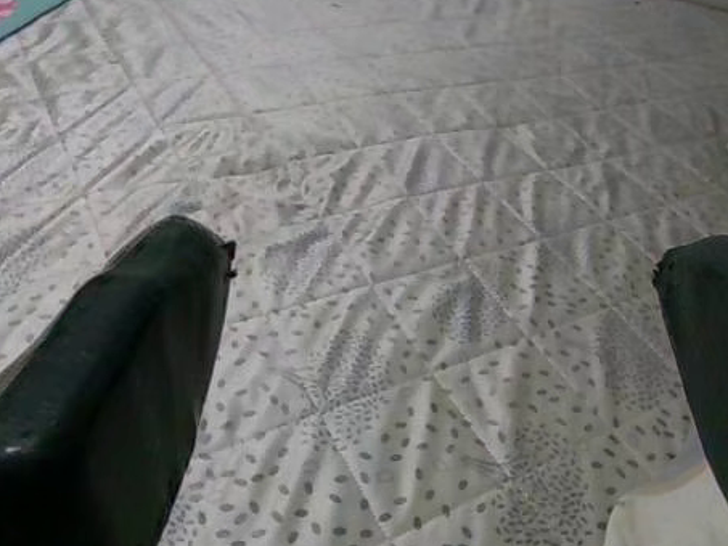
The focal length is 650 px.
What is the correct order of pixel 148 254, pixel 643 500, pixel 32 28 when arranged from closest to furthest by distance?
pixel 148 254, pixel 643 500, pixel 32 28

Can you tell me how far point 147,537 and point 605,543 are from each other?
40.9cm

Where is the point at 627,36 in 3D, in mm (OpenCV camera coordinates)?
(440, -395, 1044)

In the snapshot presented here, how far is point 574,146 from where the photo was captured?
30.55 inches

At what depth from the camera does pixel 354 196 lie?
650mm

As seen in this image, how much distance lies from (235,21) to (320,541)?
2.351ft

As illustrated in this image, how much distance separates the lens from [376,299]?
55.9 cm

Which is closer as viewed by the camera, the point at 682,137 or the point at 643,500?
the point at 643,500

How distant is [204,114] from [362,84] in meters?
0.207

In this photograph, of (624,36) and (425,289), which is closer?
(425,289)

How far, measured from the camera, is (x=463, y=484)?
17.75 inches

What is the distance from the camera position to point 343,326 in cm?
53.3

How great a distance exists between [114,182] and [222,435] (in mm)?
296

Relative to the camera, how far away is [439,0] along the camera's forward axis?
1038mm

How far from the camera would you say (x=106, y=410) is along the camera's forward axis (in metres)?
0.063

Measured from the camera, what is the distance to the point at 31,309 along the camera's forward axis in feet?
1.676

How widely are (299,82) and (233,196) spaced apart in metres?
0.236

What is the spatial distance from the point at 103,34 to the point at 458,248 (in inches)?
21.43

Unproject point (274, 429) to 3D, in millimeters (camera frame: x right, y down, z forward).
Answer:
(-62, 108, 462)

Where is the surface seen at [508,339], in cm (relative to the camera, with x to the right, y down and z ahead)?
(12.1, 5.6, 54.7)

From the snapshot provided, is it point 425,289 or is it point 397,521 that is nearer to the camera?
point 397,521

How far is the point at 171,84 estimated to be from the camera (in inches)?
29.82

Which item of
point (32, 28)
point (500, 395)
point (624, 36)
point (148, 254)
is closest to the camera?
point (148, 254)
